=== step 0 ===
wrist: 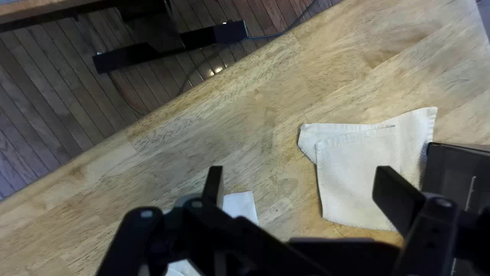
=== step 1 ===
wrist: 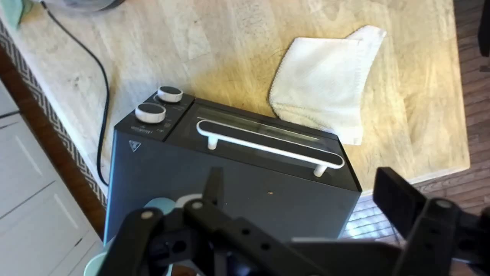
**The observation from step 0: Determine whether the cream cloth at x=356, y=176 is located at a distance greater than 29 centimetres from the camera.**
Yes

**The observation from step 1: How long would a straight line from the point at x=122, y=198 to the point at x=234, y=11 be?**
The distance is about 36.3 centimetres.

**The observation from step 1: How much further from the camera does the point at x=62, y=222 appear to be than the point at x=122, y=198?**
The point at x=62, y=222 is 106.2 centimetres farther back.

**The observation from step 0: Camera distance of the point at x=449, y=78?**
I'd say 43.4 centimetres.

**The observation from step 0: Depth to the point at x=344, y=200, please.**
Depth: 44.0 centimetres.

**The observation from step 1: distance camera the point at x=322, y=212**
About 40.0 centimetres.

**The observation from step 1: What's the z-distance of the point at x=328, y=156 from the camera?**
Depth: 38.0 centimetres.

